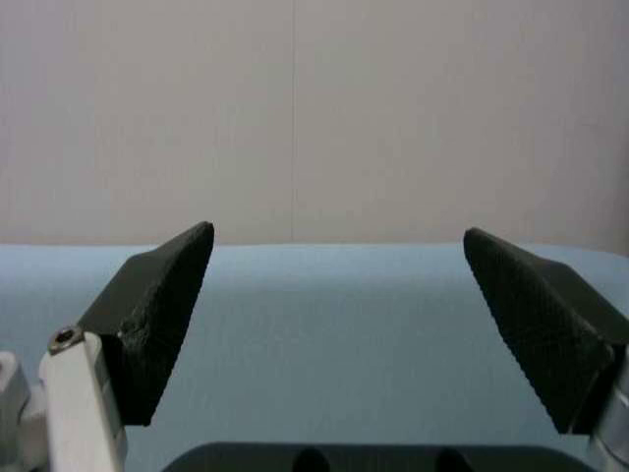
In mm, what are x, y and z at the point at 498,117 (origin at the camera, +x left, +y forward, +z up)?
(-367, 619, 176)

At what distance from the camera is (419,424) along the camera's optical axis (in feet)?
1.766

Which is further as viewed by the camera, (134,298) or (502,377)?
(502,377)

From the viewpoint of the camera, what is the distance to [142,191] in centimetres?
58.7

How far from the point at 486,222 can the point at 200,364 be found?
1.950 ft

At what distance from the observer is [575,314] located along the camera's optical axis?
7.9 cm

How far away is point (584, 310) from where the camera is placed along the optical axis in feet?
0.263

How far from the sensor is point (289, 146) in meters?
0.596

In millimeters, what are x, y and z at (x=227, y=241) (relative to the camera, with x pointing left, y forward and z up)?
(164, 624, -5)

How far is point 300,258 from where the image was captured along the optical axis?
0.517 meters

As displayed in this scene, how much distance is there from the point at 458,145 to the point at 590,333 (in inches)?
24.11

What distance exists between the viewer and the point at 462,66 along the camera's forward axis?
1.939ft

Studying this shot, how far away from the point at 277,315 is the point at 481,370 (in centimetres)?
35.2

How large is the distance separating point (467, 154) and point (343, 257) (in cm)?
31.6

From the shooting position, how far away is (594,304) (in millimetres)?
82

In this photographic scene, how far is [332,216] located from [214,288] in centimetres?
25.3

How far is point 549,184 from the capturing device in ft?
2.156

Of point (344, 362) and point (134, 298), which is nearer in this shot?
point (134, 298)

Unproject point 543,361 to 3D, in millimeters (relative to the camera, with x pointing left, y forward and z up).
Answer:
(-66, 89, -26)

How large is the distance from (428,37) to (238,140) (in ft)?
1.225
